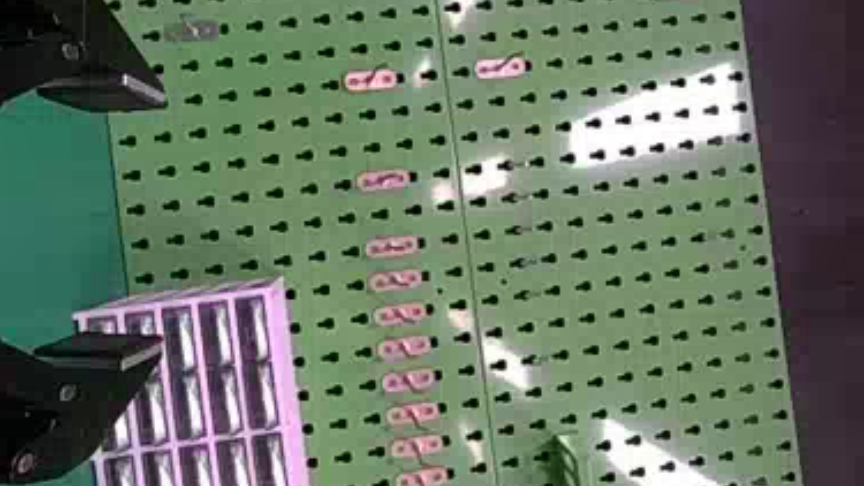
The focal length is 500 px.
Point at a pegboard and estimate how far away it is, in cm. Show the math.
Location: (581, 203)
Edges: (123, 216), (766, 216)
Size in pixels = 766 - 123 = 643 px
True size ≈ 99.2 cm
Depth = focal length · true size / size in pixels = 500 · 99.2 / 643 = 77.1 cm
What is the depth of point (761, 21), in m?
0.853
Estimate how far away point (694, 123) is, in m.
0.784
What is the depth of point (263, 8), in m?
0.732
